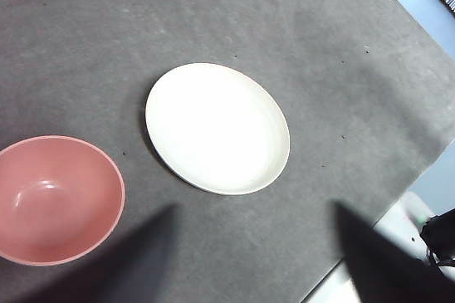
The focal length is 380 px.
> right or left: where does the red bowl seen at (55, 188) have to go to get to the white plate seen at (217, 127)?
right
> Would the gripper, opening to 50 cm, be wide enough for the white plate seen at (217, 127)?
Yes
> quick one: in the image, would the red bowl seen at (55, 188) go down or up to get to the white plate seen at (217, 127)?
up
